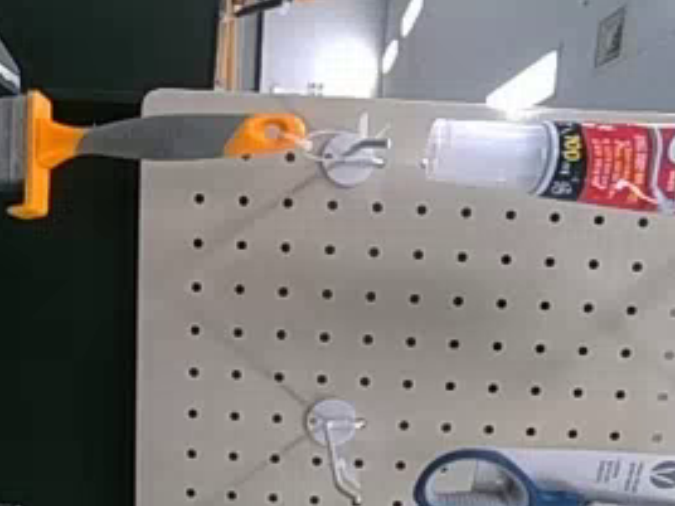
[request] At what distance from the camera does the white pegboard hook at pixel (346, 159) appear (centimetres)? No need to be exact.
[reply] 35 cm.
